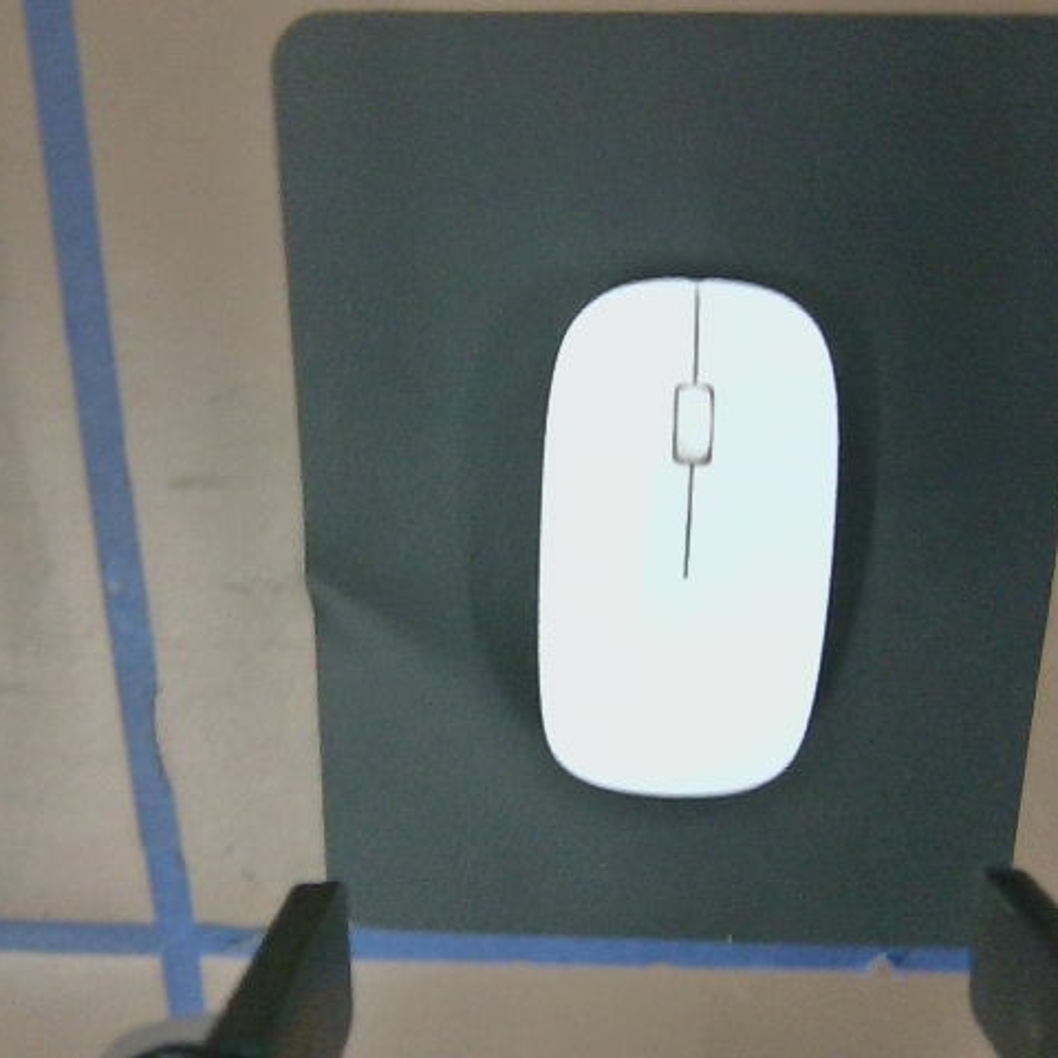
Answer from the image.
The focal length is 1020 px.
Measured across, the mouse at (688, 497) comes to 5.8 cm.
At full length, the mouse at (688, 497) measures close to 11.1 cm.
